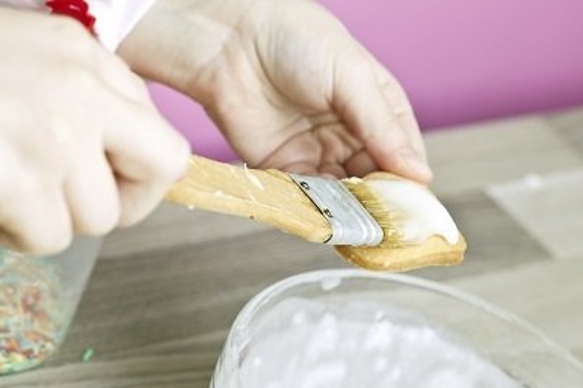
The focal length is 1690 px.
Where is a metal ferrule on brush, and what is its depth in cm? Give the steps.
Pixel: (340, 212)
Opposite edges: (290, 174), (376, 245)
Span in the image = √((376 − 290)² + (245 − 174)²) = 112 px
Physical span ≈ 4.3 cm
Distance from the camera = focal length × physical span / span in the image = 1690 × 4.3 / 112 = 64.9 cm
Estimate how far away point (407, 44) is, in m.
0.949
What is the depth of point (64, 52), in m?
0.559
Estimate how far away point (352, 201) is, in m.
0.671
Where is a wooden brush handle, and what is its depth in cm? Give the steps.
Pixel: (251, 197)
Opposite edges: (183, 177), (330, 225)
Span in the image = √((330 − 183)² + (225 − 177)²) = 155 px
Physical span ≈ 5.6 cm
Distance from the camera = focal length × physical span / span in the image = 1690 × 5.6 / 155 = 61.1 cm
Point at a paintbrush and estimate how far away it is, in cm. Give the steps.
Pixel: (333, 213)
Opposite edges: (175, 183), (462, 240)
Span in the image = √((462 − 175)² + (240 − 183)²) = 293 px
Physical span ≈ 11.4 cm
Distance from the camera = focal length × physical span / span in the image = 1690 × 11.4 / 293 = 65.8 cm
